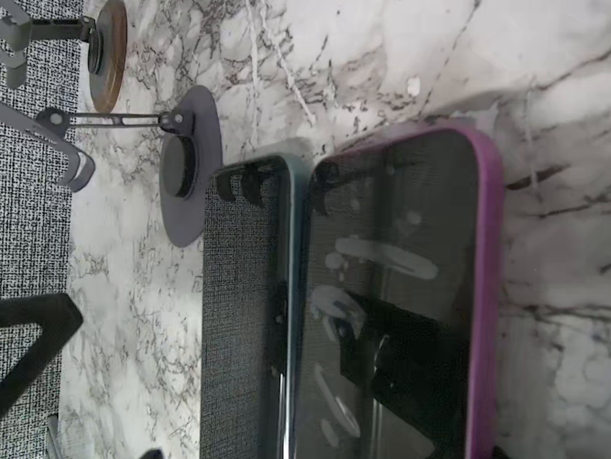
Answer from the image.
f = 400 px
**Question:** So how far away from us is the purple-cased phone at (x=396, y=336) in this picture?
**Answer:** around 10.4 cm

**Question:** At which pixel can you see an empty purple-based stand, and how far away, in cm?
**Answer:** (x=188, y=166), 22.4 cm

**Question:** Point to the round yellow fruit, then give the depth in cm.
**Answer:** round yellow fruit not visible

